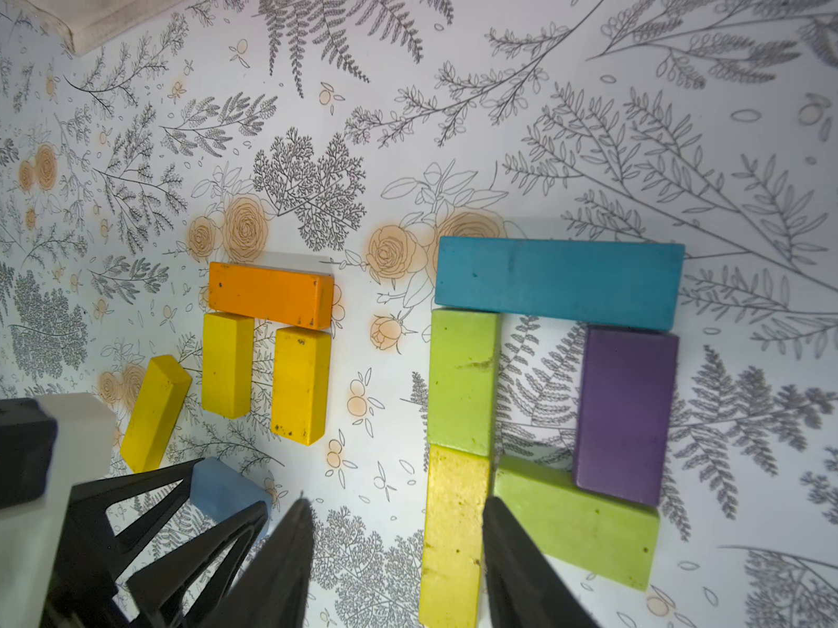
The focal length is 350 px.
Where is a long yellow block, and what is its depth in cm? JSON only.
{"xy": [165, 382], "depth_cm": 25.2}
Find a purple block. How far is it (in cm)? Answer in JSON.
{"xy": [630, 360], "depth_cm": 13.1}
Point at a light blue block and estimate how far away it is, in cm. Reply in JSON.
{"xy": [588, 282], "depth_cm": 13.5}
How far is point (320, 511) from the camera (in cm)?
21.8
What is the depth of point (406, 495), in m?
0.191
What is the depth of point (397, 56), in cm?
17.6
